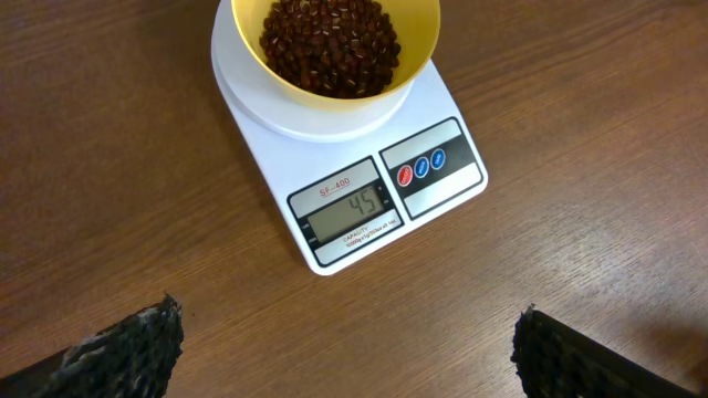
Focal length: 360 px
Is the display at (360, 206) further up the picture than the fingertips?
Yes.
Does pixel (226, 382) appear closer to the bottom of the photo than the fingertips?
Yes.
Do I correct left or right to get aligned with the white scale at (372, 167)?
It's right for the white scale at (372, 167).
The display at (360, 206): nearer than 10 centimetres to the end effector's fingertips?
no
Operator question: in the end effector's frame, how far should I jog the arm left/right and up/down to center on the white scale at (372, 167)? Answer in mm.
In the gripper's own frame, pointing the fingers straight at the white scale at (372, 167) calls for a shift of 13 millimetres right and 21 millimetres down.
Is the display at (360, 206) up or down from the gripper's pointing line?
In the gripper frame, pointing straight at the display at (360, 206) requires the gripper to move down.
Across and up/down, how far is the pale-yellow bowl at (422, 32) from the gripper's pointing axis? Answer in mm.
It's 43 millimetres right and 67 millimetres up in the gripper's frame.
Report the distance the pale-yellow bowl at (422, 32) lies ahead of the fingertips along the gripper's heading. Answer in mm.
Roughly 178 millimetres ahead of the tips.
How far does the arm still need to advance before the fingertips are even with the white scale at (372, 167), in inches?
6.7 inches more.
